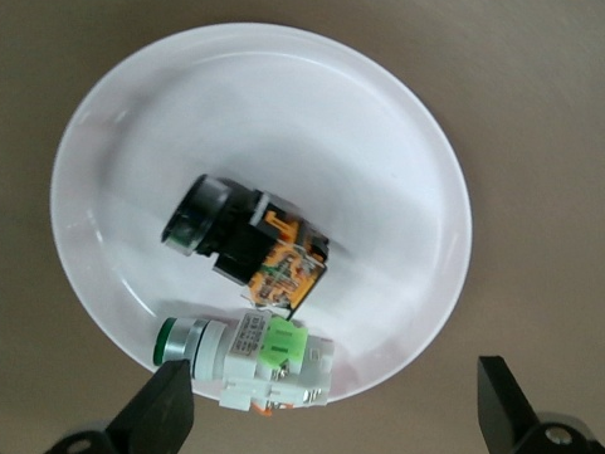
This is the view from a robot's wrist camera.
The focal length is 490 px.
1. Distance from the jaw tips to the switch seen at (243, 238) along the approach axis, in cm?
Around 4.0cm.
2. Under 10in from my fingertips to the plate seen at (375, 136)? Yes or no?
Yes.
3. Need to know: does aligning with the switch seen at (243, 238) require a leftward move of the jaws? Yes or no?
Yes.
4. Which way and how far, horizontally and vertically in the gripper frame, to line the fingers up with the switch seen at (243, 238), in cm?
Left by 3.9cm, up by 3.5cm.
